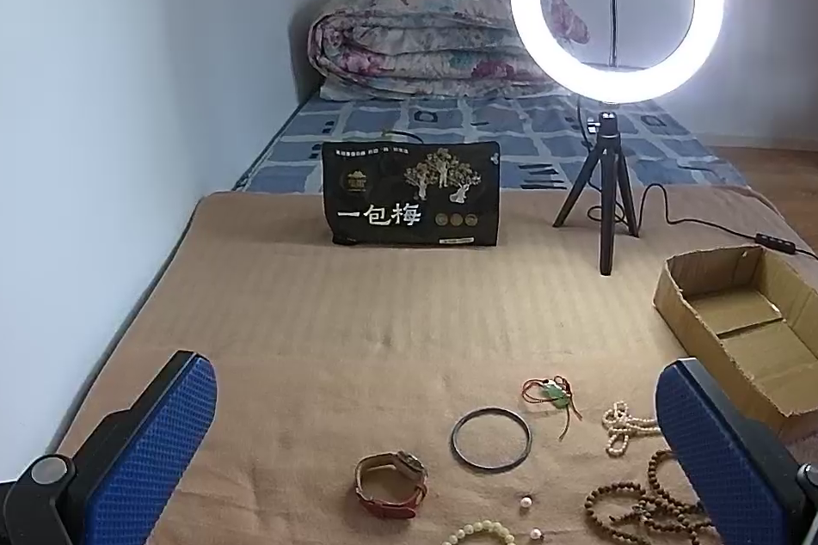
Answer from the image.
**Two claims: the brown watch @ (392, 486) is to the left of the tripod @ (613, 9), or the brown watch @ (392, 486) is to the right of the tripod @ (613, 9), from the camera's view. Which direction appears in the false claim: left or right?**
Right.

**At a constant speed, which of the tripod @ (613, 9) or the brown watch @ (392, 486) would the camera reach later if heading straight for it?**
The tripod.

**For a loop over y counting down from height-1 in top-left-origin pixel coordinates, which is reached first, the brown watch @ (392, 486) or the tripod @ (613, 9)?**
The brown watch.

**If a horizontal line swept down the image from its top edge, which would it touch first, the tripod @ (613, 9) or the brown watch @ (392, 486)?**
The tripod.

